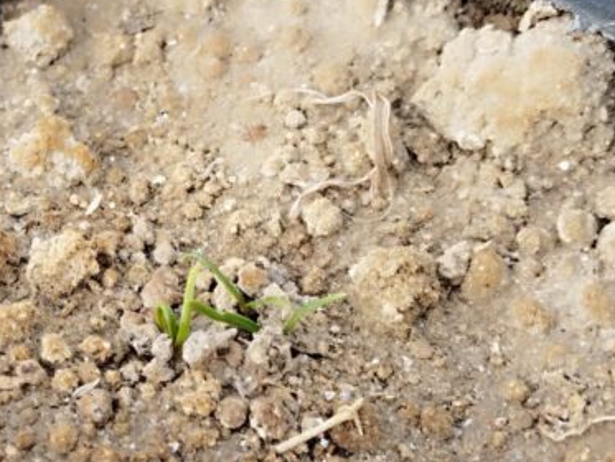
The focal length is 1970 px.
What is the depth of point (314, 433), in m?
0.240
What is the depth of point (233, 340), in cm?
24.9
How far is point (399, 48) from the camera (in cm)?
26.9
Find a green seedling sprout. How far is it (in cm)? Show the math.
Position in the image: (230, 317)
Edge pixels: (154, 312), (343, 297)
Apparent span = sqrt((343 - 154)**2 + (312 - 297)**2) = 190 px
Real span ~ 2.4 cm
Depth = focal length * real span / apparent span = 1970 * 2.4 / 190 = 24.9 cm
